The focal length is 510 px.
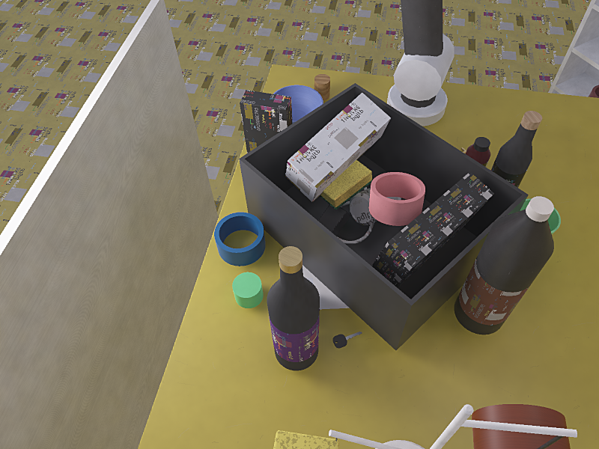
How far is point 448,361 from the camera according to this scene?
86.9 cm

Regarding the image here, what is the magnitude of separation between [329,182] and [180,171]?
0.73 metres

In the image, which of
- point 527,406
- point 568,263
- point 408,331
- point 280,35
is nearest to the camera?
point 527,406

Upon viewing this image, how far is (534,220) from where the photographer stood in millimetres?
674

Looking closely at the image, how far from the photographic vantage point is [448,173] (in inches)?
38.20

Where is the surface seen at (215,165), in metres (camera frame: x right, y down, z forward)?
(-0.369, -0.261, 2.254)

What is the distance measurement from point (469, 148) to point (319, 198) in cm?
32.4

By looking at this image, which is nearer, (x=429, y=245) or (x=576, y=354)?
(x=429, y=245)

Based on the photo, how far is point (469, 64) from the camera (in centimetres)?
262.1

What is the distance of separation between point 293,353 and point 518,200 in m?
0.45

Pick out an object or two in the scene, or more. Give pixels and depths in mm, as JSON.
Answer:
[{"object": "cylinder", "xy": [248, 289], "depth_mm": 910}, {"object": "box", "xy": [431, 230], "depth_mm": 830}, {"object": "bottle", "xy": [505, 267], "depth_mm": 727}]

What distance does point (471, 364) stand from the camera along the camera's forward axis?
86.5 cm

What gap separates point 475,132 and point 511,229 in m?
0.54

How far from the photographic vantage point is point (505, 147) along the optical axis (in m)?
0.94

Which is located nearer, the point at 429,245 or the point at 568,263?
the point at 429,245

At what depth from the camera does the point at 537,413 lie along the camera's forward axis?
537 millimetres

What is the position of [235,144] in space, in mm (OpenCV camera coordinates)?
(-289, -361, 2323)

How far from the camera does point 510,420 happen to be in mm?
539
